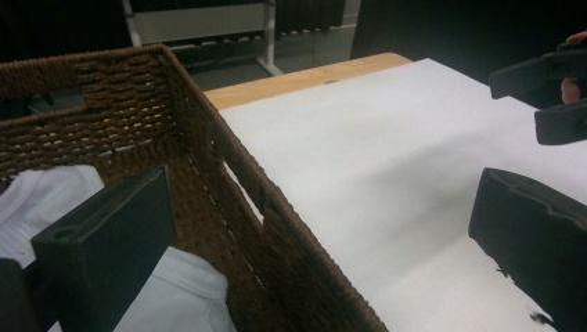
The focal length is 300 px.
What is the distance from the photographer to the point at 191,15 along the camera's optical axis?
160.0cm

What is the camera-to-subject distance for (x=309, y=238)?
0.484 feet

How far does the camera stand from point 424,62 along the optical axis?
641 millimetres

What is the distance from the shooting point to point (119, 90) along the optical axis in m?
0.311

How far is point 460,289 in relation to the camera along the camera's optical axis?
0.865 ft

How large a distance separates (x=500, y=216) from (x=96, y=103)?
0.351m

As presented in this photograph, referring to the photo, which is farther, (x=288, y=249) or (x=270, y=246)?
(x=270, y=246)

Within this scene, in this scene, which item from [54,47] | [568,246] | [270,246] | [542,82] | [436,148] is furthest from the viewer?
[54,47]

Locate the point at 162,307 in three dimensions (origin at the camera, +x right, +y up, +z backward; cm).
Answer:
(-7.5, -8.1, -17.1)

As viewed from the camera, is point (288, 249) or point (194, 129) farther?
point (194, 129)

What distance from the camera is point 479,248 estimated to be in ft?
0.975

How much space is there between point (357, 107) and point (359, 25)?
121.6 centimetres

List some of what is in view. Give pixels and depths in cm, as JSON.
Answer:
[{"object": "cloth", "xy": [47, 198], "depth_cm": 23.6}]

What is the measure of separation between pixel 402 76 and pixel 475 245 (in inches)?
14.90

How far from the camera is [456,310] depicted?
0.819 feet

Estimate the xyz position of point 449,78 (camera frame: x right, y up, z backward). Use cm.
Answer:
(30.9, 17.6, -59.3)

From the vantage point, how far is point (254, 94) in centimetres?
52.8

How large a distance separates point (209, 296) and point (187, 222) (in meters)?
0.118
